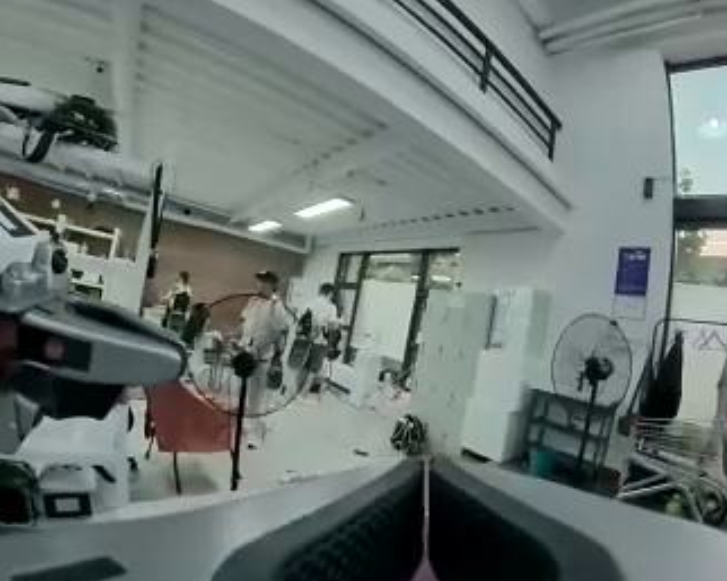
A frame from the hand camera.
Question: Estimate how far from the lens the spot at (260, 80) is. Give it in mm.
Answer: It's about 2279 millimeters away.

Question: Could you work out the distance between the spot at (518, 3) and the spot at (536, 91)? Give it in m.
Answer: 1.279 meters

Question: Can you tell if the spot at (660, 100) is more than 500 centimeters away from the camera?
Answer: no

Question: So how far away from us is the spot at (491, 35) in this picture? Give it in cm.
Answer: Maybe 283.0 centimeters.

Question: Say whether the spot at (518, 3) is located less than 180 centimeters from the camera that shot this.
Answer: no

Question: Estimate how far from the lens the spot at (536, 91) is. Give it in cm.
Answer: Approximately 297.4 centimeters.

